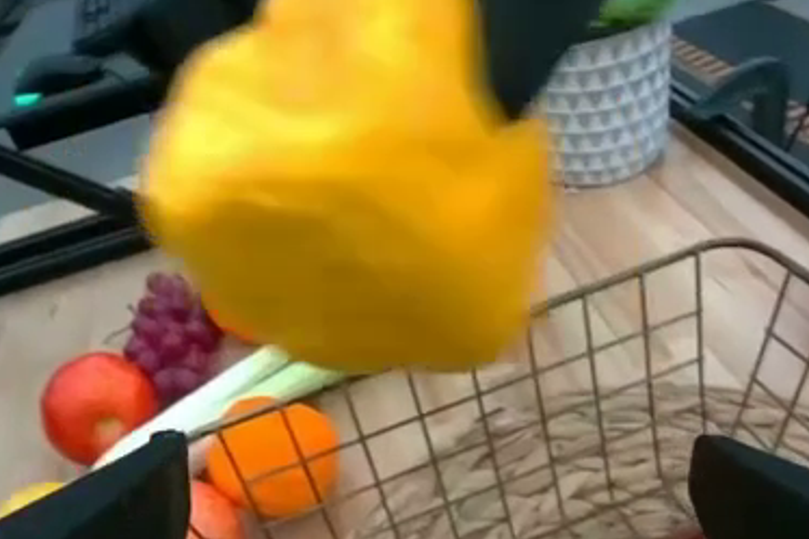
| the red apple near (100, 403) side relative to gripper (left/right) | left |
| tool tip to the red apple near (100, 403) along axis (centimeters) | 30.3 |
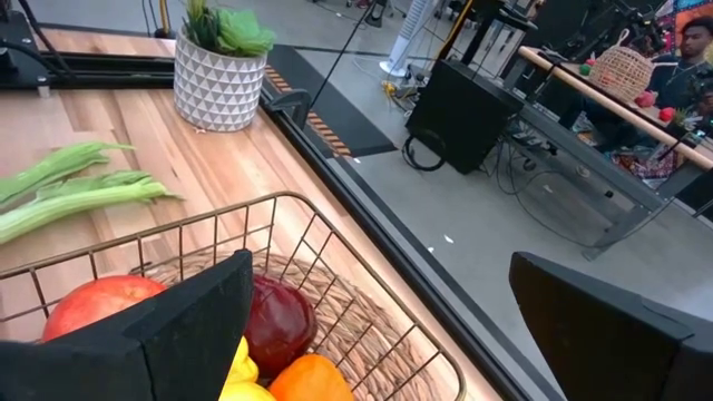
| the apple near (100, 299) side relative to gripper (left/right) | left |
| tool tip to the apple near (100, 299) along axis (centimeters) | 7.6 |
